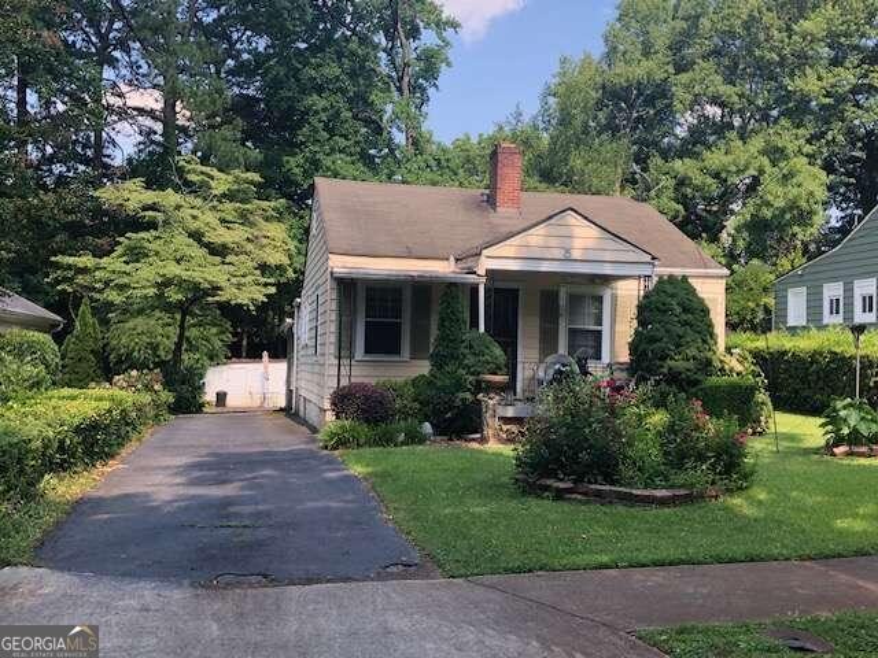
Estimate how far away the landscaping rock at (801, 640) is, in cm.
472.7
